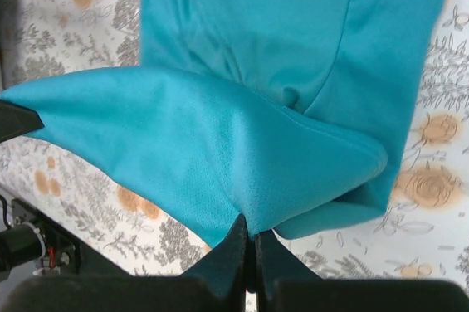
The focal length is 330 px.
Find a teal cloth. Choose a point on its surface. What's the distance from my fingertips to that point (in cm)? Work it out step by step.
Where the fingertips would meet: at (252, 220), depth ~ 14.9 cm
Teal cloth: at (268, 81), depth ~ 25.7 cm
Forward = object depth - fingertip depth = 25.7 - 14.9 = 10.8 cm
Right of the fingertips ~ 1.2 cm
Down from the fingertips ~ -9.6 cm
Total distance = sqrt(forward**2 + right**2 + down**2) = sqrt(10.8**2 + 1.2**2 + (-9.6)**2) = 14.5 cm
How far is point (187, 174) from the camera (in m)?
0.183
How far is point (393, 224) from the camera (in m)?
0.238
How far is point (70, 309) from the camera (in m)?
0.032
